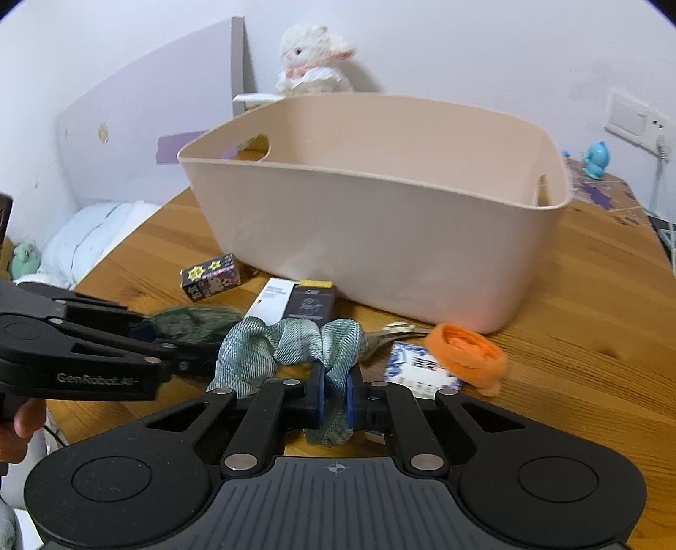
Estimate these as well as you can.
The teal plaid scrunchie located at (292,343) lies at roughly 13.7 cm from the camera.
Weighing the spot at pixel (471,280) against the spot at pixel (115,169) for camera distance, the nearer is the spot at pixel (471,280).
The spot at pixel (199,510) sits 4.1 cm from the camera.
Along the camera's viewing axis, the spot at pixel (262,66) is 60.1 cm out.
